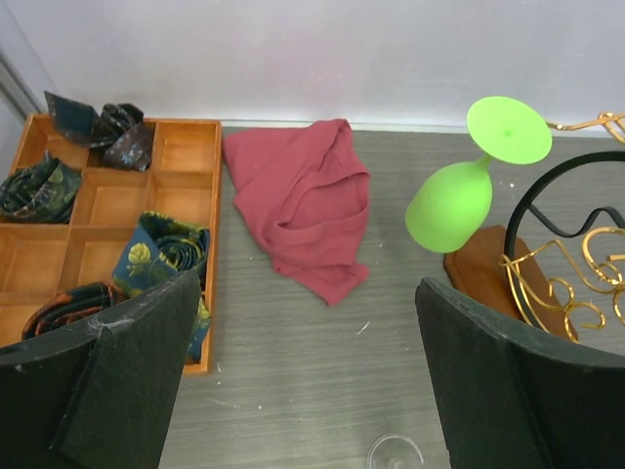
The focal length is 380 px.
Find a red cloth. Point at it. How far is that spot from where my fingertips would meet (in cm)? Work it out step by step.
Where the fingertips would meet: at (307, 279), depth ~ 14.9 cm
Red cloth: at (300, 180), depth ~ 54.6 cm
Ahead = object depth - fingertip depth = 54.6 - 14.9 = 39.7 cm
Right of the fingertips ~ -1.6 cm
Down from the fingertips ~ -9.6 cm
Total distance = sqrt(ahead**2 + right**2 + down**2) = sqrt(39.7**2 + (-1.6)**2 + (-9.6)**2) = 40.9 cm
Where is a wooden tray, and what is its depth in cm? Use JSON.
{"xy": [49, 259], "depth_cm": 48.2}
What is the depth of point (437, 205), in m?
0.412
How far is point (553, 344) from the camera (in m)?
0.081
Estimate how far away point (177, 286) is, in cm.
12.6
